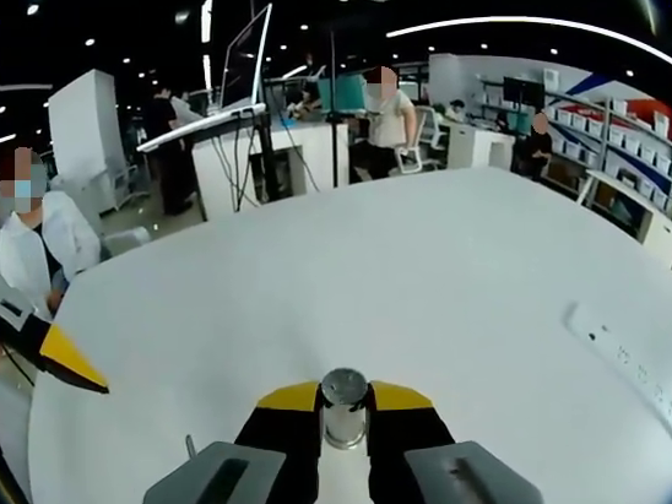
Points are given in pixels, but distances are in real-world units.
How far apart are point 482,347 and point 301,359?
0.479 feet

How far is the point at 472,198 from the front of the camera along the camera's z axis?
46.7 cm

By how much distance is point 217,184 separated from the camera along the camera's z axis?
1.68m

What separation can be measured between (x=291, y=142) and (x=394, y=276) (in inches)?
68.80

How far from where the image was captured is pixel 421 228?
35.0 centimetres

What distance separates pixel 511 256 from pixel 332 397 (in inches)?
12.00

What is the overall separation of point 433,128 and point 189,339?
11.441 feet

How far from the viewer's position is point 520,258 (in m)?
0.28

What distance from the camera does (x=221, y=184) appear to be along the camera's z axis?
1.69 meters

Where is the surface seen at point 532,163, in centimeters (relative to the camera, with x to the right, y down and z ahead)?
(272.6, -127.2, 269.5)

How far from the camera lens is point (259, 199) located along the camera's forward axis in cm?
218.4

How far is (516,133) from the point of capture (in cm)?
261.4

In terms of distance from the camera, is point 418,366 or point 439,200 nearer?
point 418,366

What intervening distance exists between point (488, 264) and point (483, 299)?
7.1cm

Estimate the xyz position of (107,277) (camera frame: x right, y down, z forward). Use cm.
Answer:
(-34.0, 3.2, 27.4)

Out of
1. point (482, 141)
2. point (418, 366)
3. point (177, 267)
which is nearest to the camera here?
point (418, 366)

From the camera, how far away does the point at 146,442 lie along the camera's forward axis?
10.6 centimetres

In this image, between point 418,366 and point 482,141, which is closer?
point 418,366

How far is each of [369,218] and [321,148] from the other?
1.65 m

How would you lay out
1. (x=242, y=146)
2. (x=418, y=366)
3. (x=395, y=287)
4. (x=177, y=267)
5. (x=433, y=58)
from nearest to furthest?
1. (x=418, y=366)
2. (x=395, y=287)
3. (x=177, y=267)
4. (x=242, y=146)
5. (x=433, y=58)

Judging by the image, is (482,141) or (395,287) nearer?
(395,287)

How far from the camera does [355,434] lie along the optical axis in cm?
11.9

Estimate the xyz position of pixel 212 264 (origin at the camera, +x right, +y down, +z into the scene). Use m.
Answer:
(-0.150, 0.014, 0.293)
